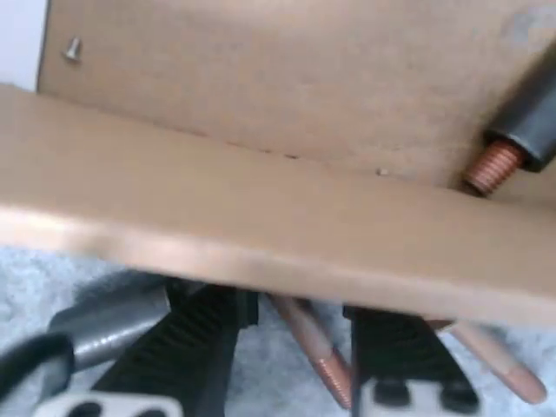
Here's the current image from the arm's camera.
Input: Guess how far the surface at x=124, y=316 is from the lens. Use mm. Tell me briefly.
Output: From the lens, the surface at x=124, y=316 is about 103 mm away.
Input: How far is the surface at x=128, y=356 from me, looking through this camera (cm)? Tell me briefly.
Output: In camera coordinates, the surface at x=128, y=356 has a depth of 9 cm.
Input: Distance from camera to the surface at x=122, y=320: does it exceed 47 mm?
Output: yes
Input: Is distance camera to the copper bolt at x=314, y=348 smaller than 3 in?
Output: no
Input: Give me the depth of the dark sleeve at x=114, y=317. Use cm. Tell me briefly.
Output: The range from the camera to the dark sleeve at x=114, y=317 is 10 cm.
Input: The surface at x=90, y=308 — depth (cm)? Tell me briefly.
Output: The estimated depth of the surface at x=90, y=308 from the camera is 10 cm.
